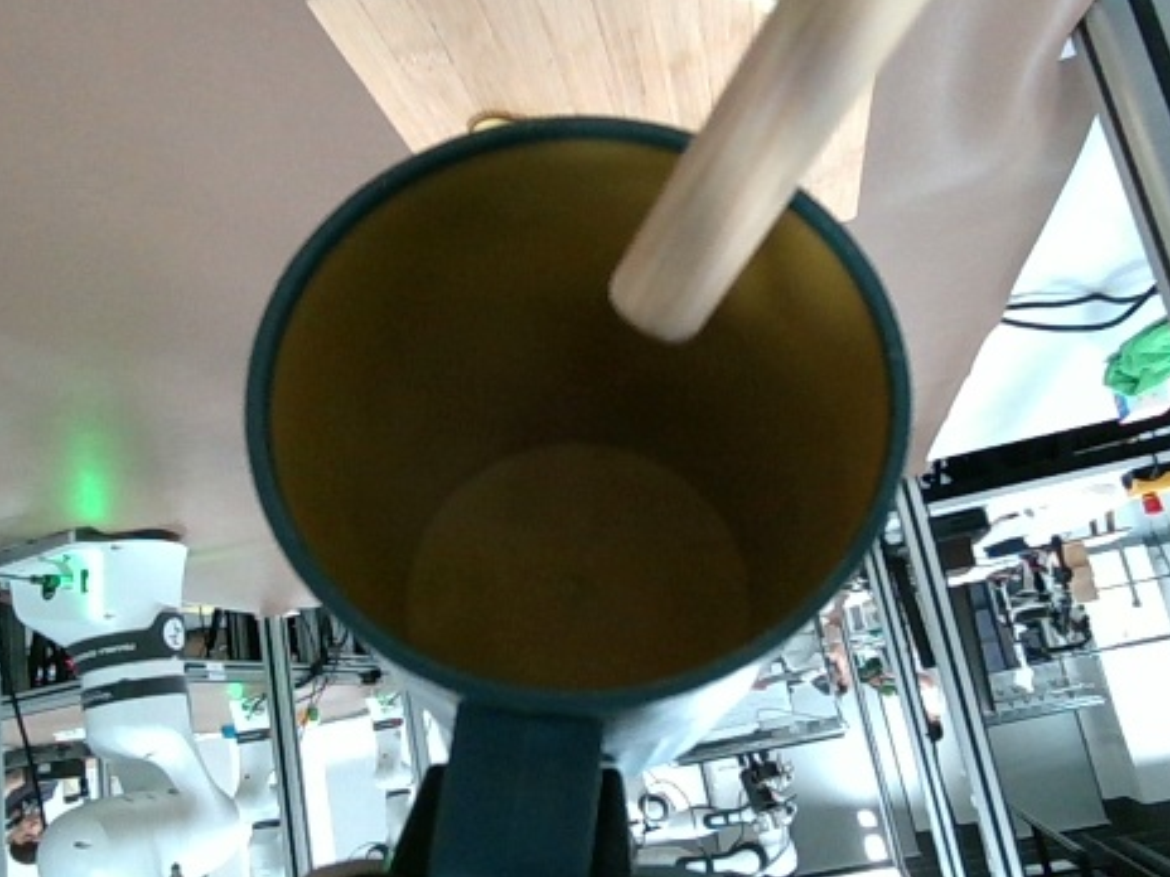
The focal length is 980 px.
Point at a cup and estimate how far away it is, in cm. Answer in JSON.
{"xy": [568, 515], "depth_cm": 20.5}
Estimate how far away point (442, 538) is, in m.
0.202
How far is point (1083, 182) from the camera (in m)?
0.714
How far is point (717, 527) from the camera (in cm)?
20.3
